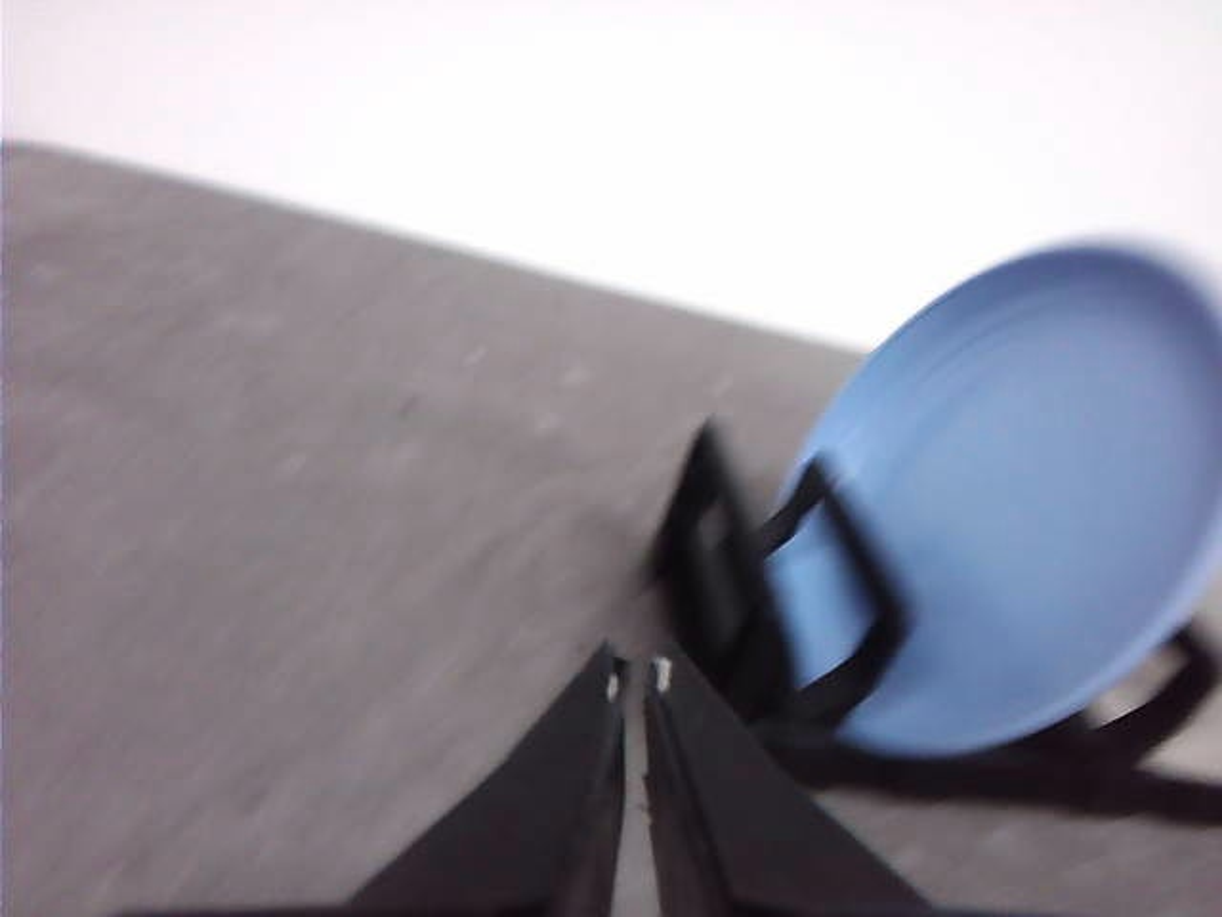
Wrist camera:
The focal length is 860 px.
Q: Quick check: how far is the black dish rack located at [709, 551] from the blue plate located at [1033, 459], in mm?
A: 131 millimeters
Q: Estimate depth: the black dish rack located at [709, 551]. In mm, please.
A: 361 millimeters
